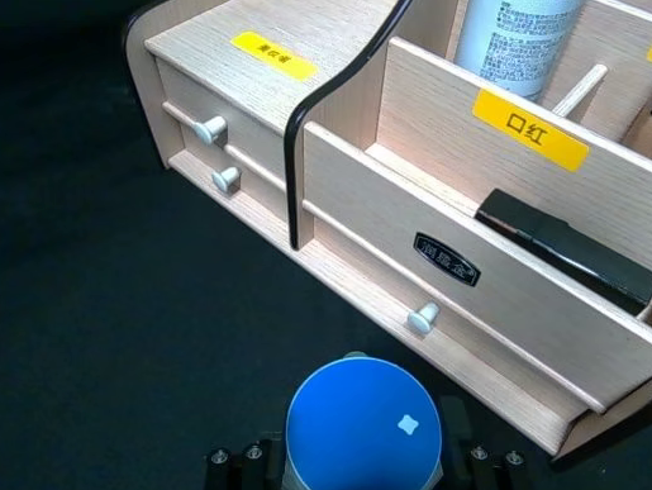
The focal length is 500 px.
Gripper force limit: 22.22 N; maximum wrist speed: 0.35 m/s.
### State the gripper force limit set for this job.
The gripper force limit is 22.22 N.

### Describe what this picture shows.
A light wood-grain desktop organizer with small drawers and open compartments stands on a dark surface, with a round blue object held at the bottom edge by what looks like a black gripper.

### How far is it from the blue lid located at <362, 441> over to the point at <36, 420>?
154 millimetres

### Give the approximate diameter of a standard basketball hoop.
About 45 cm (18 inches).

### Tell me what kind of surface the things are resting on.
They are resting on a plain, dark, nearly black surface.

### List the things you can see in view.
In view are a wooden organizer with drawers and pale knobs, yellow labels, a light blue container with printed text, a black object in a compartment, a round blue object and parts of a black gripper.

